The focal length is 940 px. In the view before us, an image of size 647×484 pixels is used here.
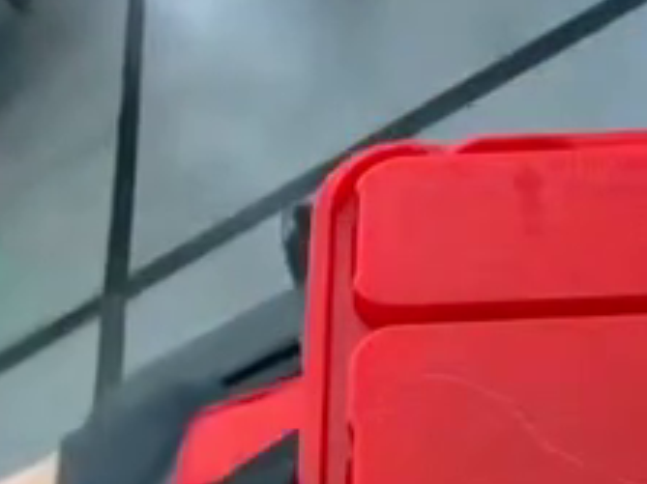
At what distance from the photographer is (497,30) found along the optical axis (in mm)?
1950

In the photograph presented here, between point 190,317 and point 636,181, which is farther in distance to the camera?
point 190,317

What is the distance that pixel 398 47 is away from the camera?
83.84 inches

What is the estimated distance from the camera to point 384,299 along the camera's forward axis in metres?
0.09

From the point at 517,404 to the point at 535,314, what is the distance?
0.43 inches

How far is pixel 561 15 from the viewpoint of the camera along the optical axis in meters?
1.85

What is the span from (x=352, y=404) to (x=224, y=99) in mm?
2397

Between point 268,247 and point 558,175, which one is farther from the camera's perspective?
point 268,247

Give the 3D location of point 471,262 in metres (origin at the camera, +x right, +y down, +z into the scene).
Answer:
(0.015, 0.002, 0.095)

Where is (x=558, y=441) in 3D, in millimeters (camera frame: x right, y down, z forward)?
(21, 18, 82)

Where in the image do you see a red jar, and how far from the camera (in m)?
(567, 447), 0.082 m

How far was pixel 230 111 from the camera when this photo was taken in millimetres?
2394

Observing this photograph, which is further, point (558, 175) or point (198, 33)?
point (198, 33)

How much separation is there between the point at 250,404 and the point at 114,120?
2580mm

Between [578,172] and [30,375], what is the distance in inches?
89.26

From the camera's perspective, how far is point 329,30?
7.690ft

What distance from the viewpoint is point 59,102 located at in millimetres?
3050

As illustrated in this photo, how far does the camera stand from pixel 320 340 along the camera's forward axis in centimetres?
9.4
